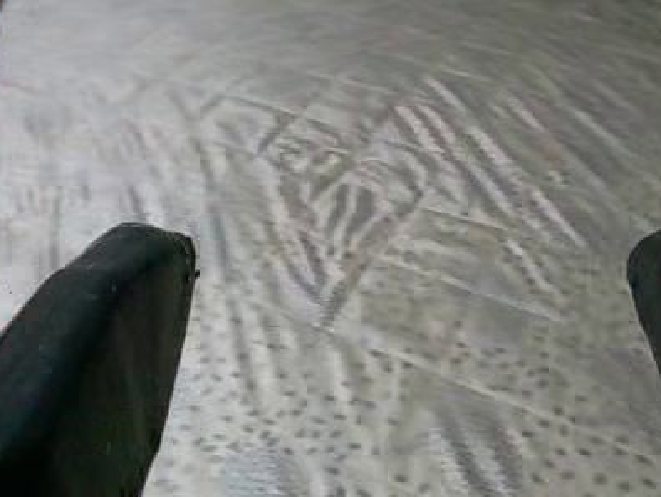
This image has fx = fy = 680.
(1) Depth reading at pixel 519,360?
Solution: 532 millimeters
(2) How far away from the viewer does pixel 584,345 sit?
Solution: 545 millimeters
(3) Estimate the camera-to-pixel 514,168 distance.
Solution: 720 millimeters
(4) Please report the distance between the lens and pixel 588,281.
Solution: 598 millimeters
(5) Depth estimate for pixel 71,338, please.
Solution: 68 millimeters
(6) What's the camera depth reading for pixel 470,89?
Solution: 841 millimeters
